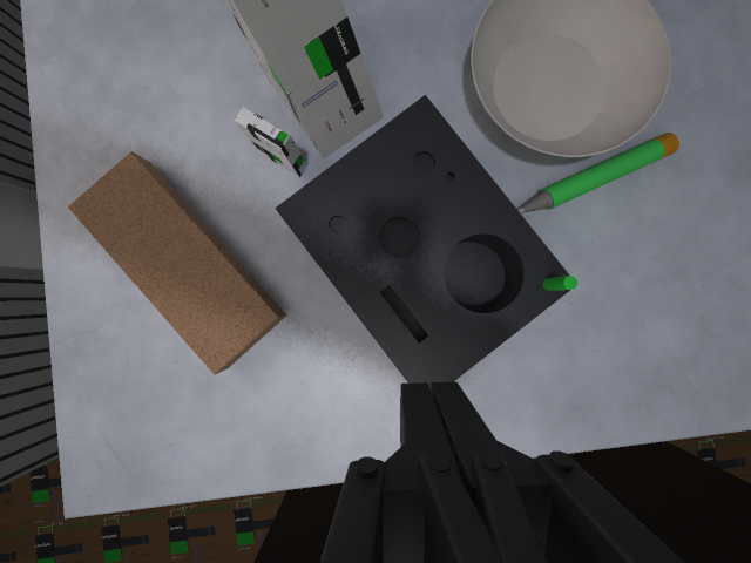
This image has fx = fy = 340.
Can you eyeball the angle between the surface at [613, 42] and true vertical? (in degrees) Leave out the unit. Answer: 46
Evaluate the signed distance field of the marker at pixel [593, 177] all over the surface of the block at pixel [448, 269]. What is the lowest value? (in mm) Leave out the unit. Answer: 25
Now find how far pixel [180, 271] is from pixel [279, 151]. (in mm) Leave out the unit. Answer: 126
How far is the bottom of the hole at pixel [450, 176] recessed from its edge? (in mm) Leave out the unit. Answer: 6
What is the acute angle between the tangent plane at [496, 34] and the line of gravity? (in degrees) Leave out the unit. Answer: 44
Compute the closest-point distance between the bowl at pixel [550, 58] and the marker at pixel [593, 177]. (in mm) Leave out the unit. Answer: 16
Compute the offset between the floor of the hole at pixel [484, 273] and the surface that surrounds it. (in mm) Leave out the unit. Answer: 34
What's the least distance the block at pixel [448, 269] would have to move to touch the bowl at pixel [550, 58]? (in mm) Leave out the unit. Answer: 44
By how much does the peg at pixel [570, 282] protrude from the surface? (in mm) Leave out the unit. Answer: 25
